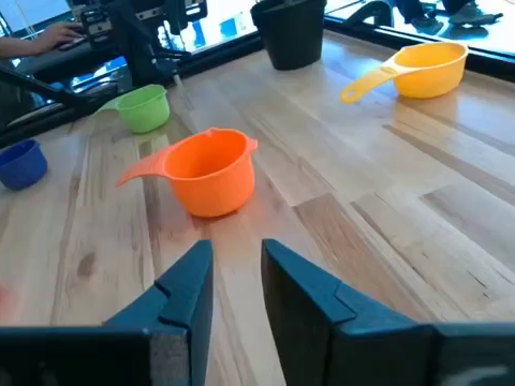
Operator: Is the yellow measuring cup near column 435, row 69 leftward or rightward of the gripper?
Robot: Hmm, right.
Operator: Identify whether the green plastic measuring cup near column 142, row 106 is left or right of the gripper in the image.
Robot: Left, no doubt.
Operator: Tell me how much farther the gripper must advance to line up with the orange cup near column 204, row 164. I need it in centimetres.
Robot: Approx. 26.1 centimetres.
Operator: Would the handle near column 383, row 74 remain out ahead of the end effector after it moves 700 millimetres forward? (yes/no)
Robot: no
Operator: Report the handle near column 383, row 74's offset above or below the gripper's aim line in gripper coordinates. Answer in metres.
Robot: The up/down move of the end effector in its own frame that lines it up with the handle near column 383, row 74 is 0.045 metres up.
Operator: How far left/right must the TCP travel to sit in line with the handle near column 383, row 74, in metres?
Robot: 0.182 metres to the right, approximately.
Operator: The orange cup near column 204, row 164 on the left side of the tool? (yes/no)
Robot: yes
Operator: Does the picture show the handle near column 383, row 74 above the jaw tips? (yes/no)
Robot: Yes.
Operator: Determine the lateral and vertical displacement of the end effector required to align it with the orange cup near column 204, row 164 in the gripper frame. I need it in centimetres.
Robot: Go 1.4 centimetres to the left and 4.5 centimetres down.
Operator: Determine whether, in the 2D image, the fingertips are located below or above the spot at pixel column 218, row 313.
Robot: In the 2D image, the fingertips are above the spot at pixel column 218, row 313.
